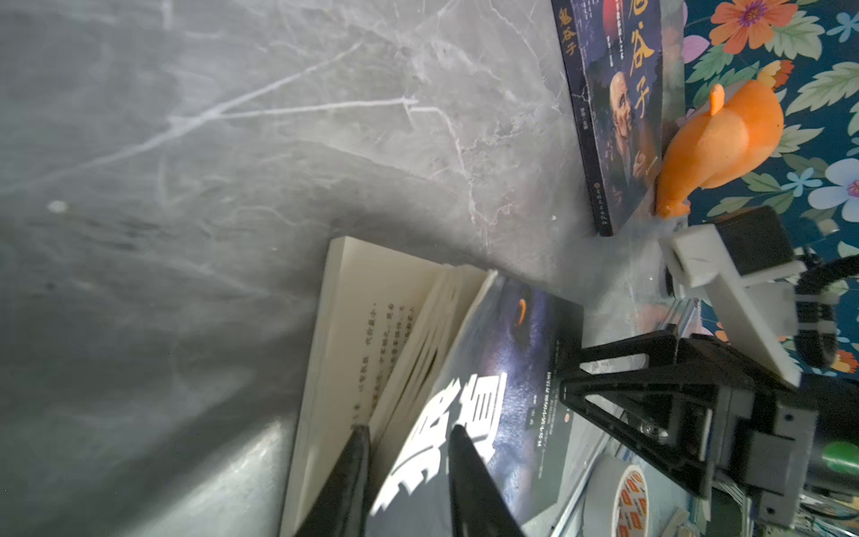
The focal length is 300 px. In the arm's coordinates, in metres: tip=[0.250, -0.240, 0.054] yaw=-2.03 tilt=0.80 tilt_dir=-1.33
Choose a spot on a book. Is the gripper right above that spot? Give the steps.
Book: pixel (501, 372)
Where the gripper would land: (350, 404)
Error right in the image: about 0.080 m
Error up in the image: about 0.001 m
Image right, in the arm's axes = (cos(yaw), sin(yaw)) = (cos(-2.03), sin(-2.03)) = (-0.443, -0.896)
Image up, in the arm's axes = (-sin(yaw), cos(yaw)) = (0.896, -0.443)
Move = error right * image right + error up * image up = 0.080 * (-0.443, -0.896) + 0.001 * (0.896, -0.443) = (-0.035, -0.072) m
Goal = tip + move = (0.250, -0.240) + (-0.035, -0.072) = (0.215, -0.312) m
Length of the move = sqrt((-0.035)^2 + (-0.072)^2) = 0.080 m
Lined up (within 0.02 m)? 0.080 >= 0.02, so no
